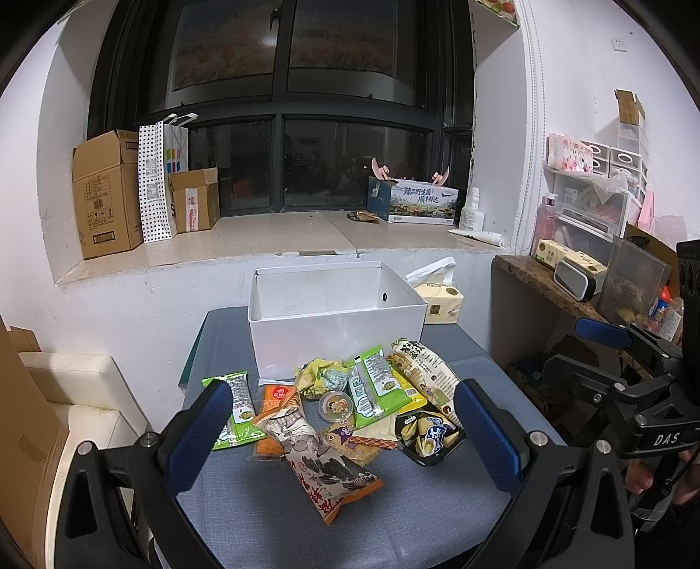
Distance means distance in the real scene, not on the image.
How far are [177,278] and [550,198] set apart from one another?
1.156 m

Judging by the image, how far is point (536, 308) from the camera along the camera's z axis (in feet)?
3.187

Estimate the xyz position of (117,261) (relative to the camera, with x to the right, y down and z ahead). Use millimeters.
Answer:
(-655, -118, 559)

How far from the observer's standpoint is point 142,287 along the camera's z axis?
0.535 meters

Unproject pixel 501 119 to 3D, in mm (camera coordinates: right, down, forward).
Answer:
(552, -650, 667)

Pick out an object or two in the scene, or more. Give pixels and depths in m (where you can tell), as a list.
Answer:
- white box (337, 332): 0.410 m
- small round cup (335, 405): 0.352 m
- green packet (238, 412)

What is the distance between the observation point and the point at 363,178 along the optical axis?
3.618 feet

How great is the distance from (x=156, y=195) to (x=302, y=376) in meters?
0.757

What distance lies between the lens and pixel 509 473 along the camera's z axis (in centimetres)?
6.0

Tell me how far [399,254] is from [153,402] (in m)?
0.923

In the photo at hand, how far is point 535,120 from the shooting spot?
55.2 cm

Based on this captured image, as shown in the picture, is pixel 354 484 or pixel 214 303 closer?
pixel 354 484

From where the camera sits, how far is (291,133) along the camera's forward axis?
3.073 feet

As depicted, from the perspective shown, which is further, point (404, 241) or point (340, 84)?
point (340, 84)

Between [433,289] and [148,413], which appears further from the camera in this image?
[148,413]

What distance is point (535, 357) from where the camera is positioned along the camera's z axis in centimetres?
114.1

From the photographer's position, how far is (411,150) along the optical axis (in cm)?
108.7

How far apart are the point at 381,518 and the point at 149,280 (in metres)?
0.676
